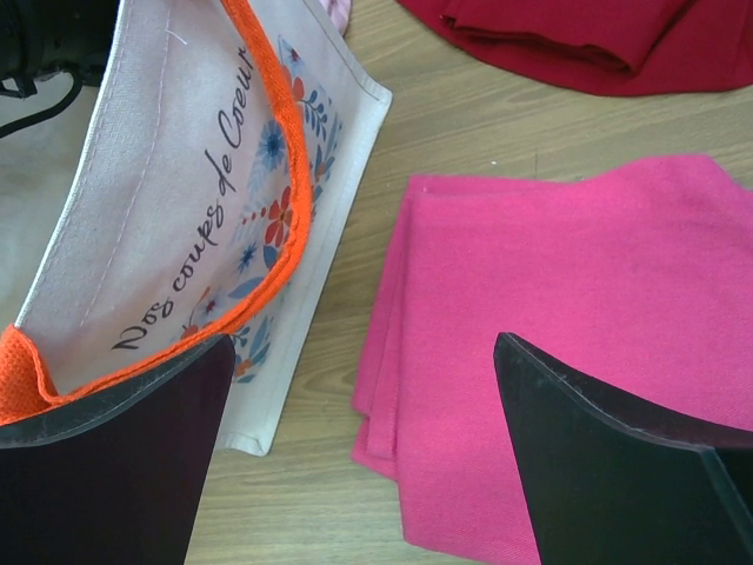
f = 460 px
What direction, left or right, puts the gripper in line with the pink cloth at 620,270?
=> Right
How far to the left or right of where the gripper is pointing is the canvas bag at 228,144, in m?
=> Left by 0.070 m
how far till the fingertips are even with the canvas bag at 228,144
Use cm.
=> Approximately 12.5 cm
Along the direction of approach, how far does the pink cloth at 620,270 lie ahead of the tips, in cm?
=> Approximately 12.4 cm
